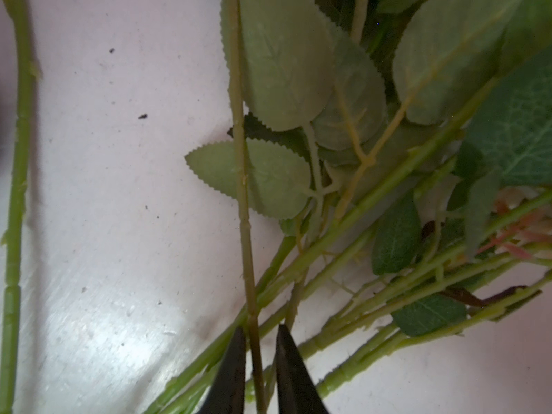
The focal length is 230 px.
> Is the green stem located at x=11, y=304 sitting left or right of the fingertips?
Left, no doubt.
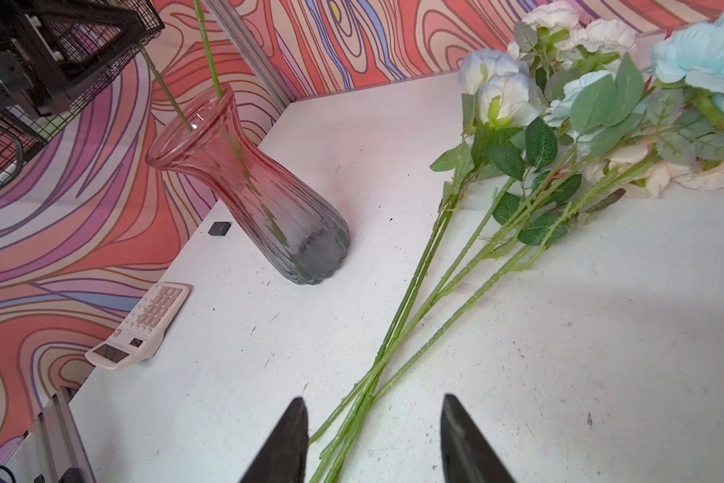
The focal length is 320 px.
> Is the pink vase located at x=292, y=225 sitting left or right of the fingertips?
Left, no doubt.
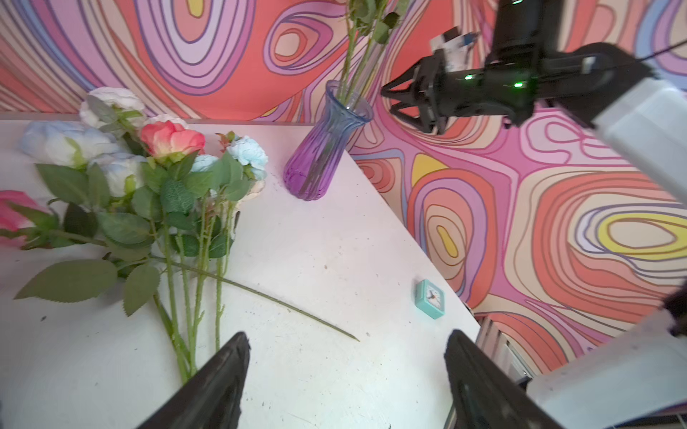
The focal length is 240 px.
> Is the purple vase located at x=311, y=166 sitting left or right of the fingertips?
Left, no doubt.
